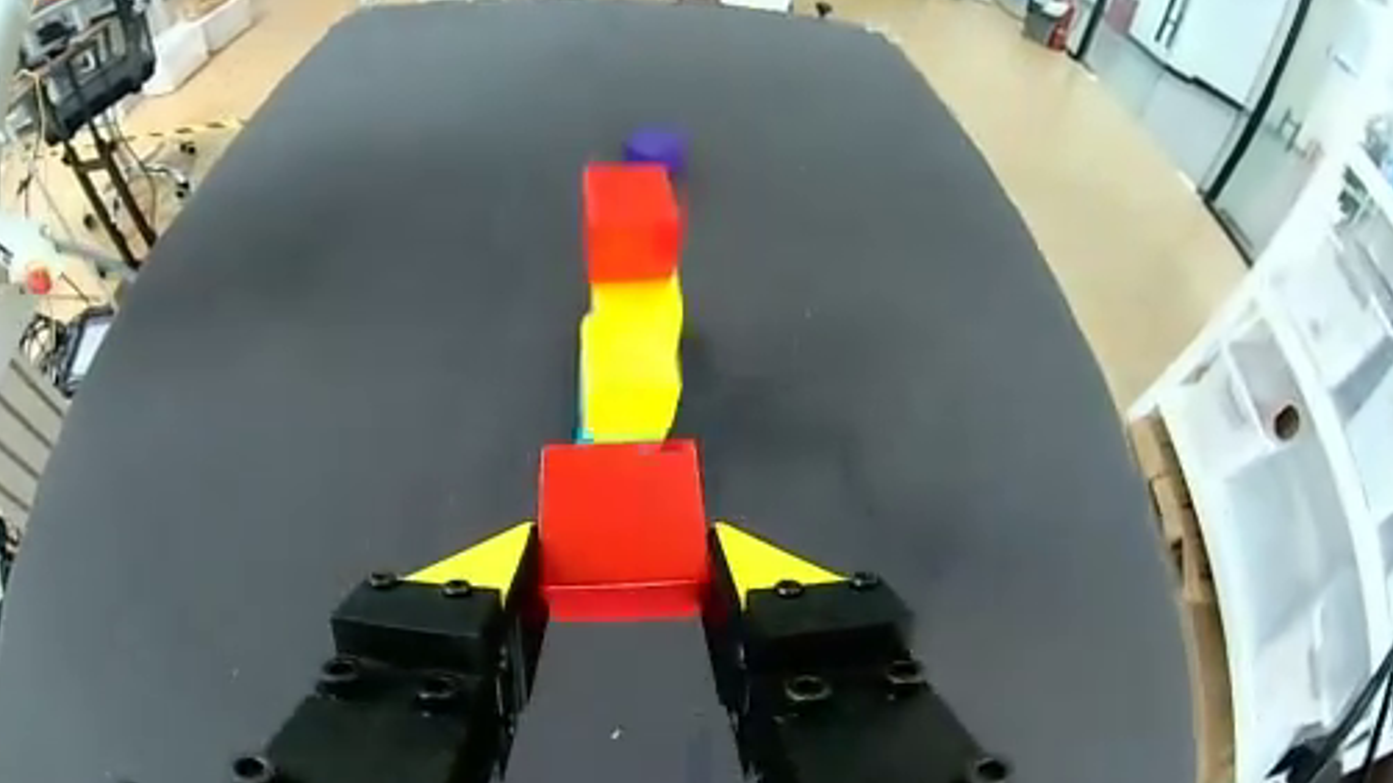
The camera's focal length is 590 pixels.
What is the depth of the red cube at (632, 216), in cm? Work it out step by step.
True span ≈ 4.0 cm
Edges: (632, 165), (632, 279)
Span in pixels = 279 - 165 = 114 px
Distance from the camera = focal length × true span / span in pixels = 590 × 4.0 / 114 = 20.7 cm
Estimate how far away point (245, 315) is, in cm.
29.5
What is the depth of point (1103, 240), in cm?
170.0
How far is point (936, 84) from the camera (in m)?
2.32
